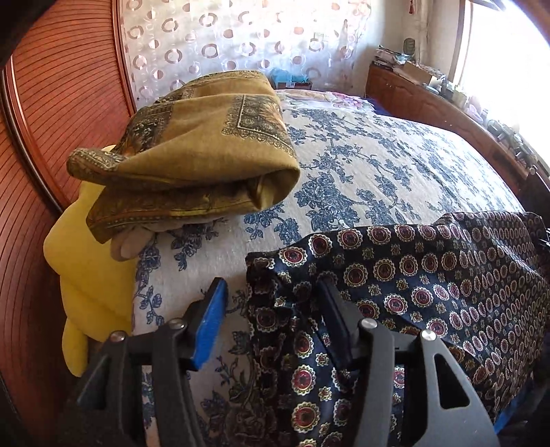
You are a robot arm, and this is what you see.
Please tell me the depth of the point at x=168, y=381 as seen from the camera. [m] 0.045 meters
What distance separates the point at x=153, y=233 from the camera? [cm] 14.2 centimeters
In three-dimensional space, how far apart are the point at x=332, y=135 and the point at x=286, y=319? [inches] 9.1 inches
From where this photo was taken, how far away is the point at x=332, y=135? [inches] 9.7 inches
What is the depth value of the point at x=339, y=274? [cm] 12.5 centimeters
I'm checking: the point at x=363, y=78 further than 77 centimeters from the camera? yes
